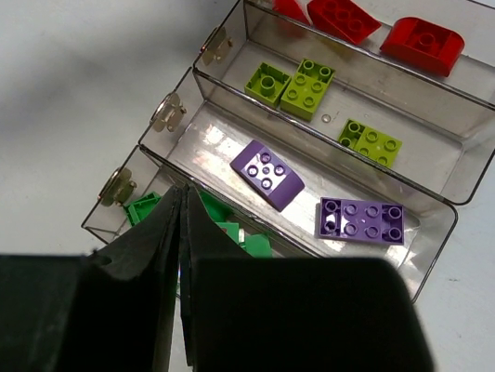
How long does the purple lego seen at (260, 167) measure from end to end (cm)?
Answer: close to 6.1 centimeters
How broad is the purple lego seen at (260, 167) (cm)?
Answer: Just about 3.4 centimeters.
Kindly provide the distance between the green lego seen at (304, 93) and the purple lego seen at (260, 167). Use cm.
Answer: About 7.9 centimeters, straight-line.
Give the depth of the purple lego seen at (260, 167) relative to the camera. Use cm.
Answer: Approximately 31.8 centimeters.
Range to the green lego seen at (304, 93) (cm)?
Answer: About 32.9 centimeters from the camera.
